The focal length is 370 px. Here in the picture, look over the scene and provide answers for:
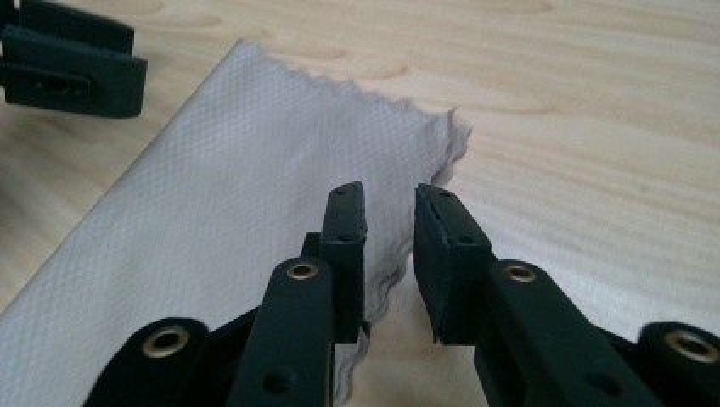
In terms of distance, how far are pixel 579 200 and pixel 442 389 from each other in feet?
0.254

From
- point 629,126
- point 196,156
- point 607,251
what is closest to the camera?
point 607,251

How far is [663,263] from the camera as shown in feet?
0.366

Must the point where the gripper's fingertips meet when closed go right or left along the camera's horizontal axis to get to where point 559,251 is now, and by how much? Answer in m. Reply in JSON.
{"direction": "right", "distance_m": 0.055}

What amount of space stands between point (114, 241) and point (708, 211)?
0.212 metres

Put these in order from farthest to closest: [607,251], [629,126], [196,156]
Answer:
[196,156] > [629,126] > [607,251]

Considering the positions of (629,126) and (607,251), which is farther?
(629,126)

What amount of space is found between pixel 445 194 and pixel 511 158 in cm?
5.9

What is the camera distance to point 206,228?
0.143 meters

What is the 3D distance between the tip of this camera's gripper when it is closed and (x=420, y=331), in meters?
0.034

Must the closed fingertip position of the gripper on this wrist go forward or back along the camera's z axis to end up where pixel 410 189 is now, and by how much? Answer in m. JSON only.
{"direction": "forward", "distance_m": 0.025}

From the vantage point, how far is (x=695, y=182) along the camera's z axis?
0.123 m

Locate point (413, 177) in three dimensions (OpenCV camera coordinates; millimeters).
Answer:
(20, -10, 140)

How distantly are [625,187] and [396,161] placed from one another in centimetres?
8.0

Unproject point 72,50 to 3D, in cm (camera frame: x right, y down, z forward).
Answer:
(-11.7, -6.2, 14.9)

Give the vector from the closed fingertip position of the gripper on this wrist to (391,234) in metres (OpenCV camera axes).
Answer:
(0.002, 0.005, 0.017)

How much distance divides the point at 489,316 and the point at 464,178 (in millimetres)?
76

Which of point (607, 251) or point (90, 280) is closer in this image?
point (607, 251)

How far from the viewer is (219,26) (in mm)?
208

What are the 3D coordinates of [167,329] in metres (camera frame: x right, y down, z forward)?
(-0.032, 0.021, 0.061)

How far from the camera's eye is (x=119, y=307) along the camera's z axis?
13.2 cm

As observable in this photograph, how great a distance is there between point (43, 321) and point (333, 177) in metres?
0.119

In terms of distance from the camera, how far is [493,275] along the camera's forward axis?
68mm

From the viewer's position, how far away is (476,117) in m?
0.149

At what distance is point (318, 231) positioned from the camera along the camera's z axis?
0.133 meters

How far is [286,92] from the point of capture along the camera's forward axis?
173 millimetres

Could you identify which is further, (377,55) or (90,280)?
(377,55)
